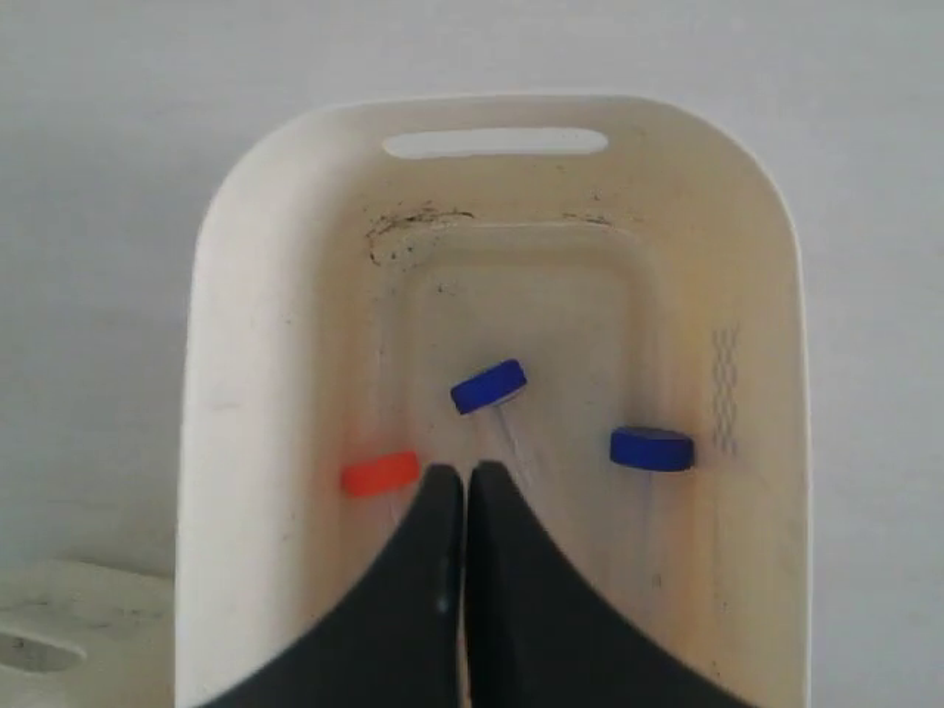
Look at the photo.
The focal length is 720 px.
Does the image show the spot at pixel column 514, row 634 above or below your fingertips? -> Below
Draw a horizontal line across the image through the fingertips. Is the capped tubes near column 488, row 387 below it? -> No
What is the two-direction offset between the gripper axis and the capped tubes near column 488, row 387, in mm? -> Right 11 millimetres and down 67 millimetres
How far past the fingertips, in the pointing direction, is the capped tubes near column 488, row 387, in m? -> Roughly 0.192 metres
